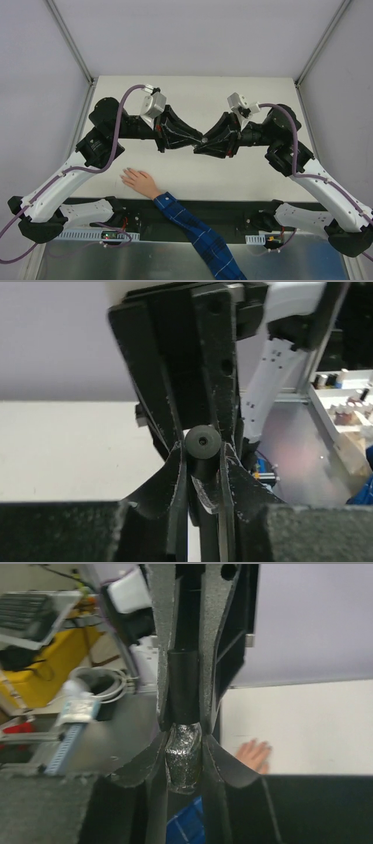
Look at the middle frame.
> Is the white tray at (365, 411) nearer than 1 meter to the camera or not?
Yes
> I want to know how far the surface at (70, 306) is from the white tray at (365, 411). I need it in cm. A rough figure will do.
80 centimeters
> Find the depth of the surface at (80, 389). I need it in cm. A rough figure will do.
89 centimeters
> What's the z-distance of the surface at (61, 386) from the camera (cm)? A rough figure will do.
88 centimeters
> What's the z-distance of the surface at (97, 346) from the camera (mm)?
789 millimeters
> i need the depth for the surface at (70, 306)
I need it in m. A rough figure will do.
0.71 meters
